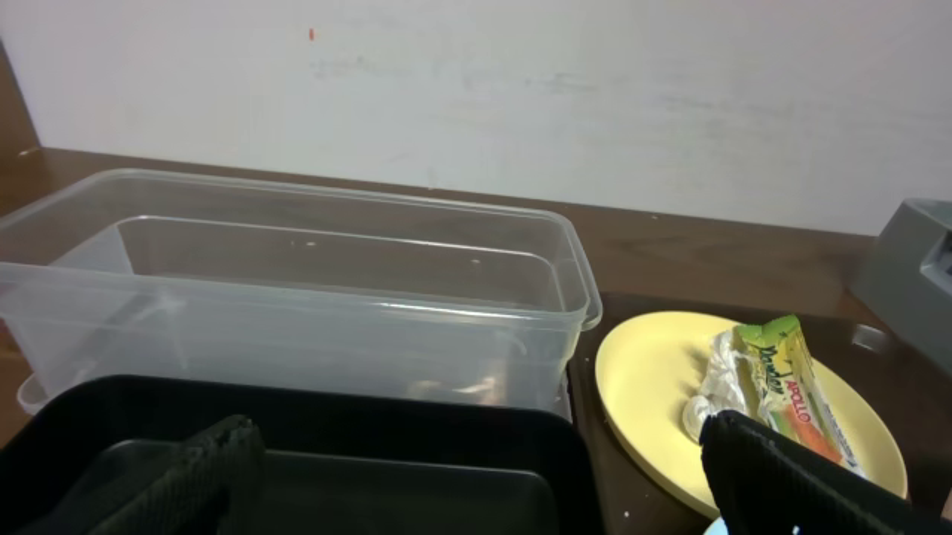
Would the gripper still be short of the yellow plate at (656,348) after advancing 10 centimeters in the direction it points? yes
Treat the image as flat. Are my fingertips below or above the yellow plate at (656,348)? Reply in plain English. In the image, the fingertips are below the yellow plate at (656,348).
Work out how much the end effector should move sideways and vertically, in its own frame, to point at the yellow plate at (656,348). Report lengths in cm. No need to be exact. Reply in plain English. The in-plane displacement from the gripper axis to the yellow plate at (656,348) amounts to 14 centimeters to the right and 15 centimeters down.
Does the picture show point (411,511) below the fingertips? Yes.
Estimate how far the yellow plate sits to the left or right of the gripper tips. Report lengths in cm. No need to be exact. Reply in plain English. About 14 centimeters to the right.
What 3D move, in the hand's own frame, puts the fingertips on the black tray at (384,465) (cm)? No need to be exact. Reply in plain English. That's 5 centimeters to the left, 14 centimeters down and 12 centimeters forward.
